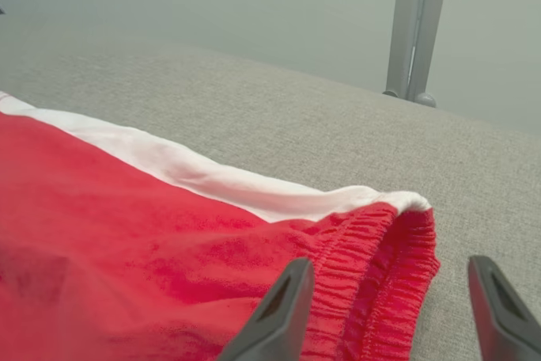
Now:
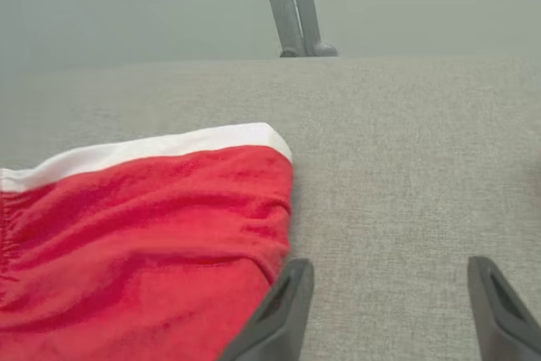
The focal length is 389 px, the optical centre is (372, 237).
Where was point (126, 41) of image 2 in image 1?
[240, 36]
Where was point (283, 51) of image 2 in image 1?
[386, 91]
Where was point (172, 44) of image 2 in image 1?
[281, 52]
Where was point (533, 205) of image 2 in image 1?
out of view
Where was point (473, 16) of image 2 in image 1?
out of view
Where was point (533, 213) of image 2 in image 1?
out of view
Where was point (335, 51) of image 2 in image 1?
[433, 105]
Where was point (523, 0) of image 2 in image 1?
out of view
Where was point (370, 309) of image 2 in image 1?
out of view
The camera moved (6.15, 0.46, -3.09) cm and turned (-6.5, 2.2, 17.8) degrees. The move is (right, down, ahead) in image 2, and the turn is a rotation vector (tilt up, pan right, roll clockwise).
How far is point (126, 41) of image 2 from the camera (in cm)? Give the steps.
In image 1: (240, 36)
Lens distortion: too large to triangulate
Estimated depth ≈ 70.4 cm
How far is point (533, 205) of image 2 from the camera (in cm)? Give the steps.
In image 1: out of view, so can't triangulate
Estimated depth ≈ 22.6 cm
